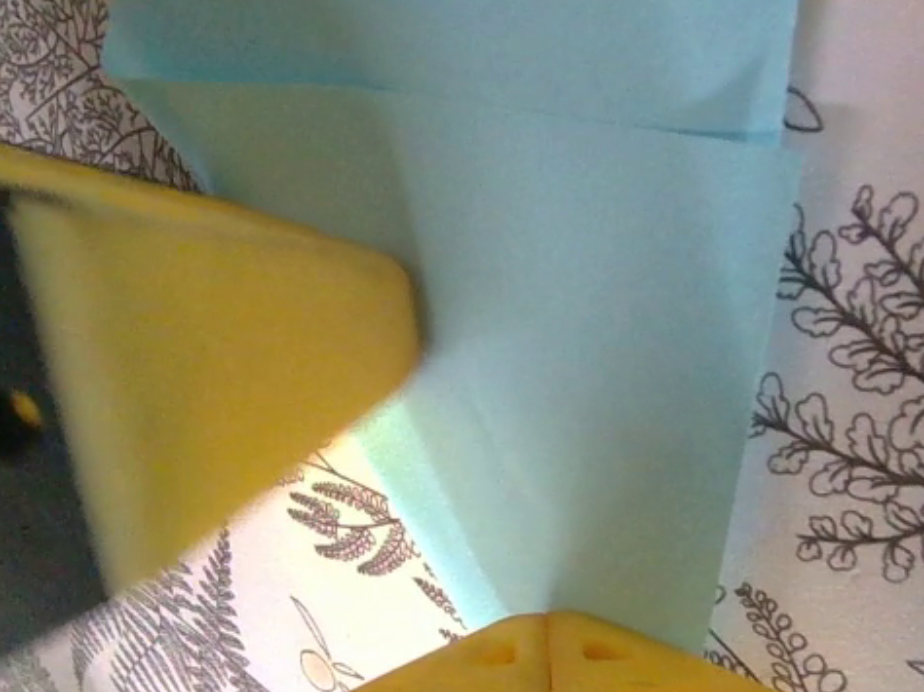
Measured from the fingertips, the light blue paper @ (634, 10) is 0.072 meters away.
